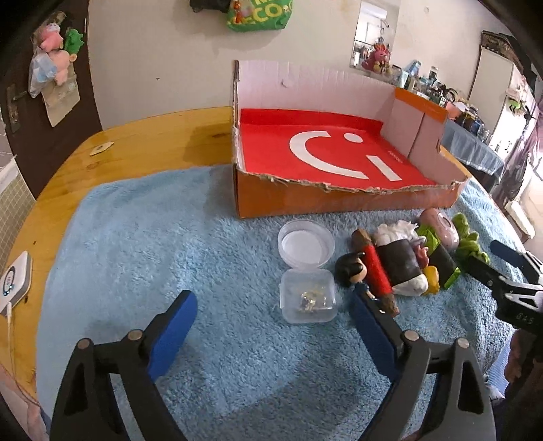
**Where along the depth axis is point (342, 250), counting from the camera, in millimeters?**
roughly 152 millimeters

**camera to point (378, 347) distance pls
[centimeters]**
roughly 7.0 centimeters

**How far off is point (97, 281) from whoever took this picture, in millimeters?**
roughly 117 millimeters

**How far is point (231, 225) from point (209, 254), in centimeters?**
roughly 3.0 centimeters

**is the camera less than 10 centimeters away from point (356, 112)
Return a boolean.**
false

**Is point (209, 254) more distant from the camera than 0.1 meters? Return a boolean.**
true

